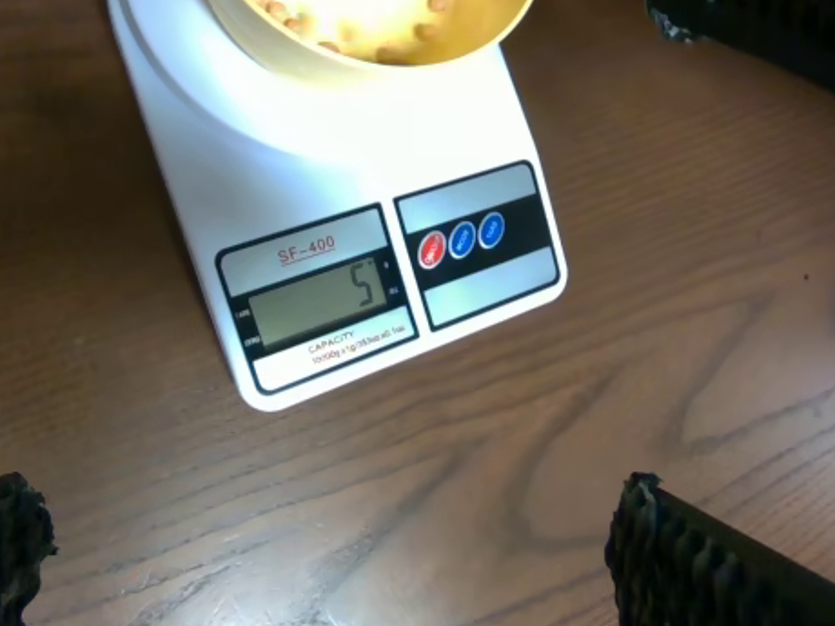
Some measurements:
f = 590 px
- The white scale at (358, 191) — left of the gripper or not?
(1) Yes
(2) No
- (2)
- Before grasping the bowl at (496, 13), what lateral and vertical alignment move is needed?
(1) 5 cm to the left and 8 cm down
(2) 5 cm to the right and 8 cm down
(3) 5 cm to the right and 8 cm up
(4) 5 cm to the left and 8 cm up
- (3)
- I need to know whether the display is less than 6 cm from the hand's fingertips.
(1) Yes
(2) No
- (2)
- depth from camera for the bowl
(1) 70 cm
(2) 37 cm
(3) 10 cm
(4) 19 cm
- (4)
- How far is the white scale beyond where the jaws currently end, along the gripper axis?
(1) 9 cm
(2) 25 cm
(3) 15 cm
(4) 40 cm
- (3)
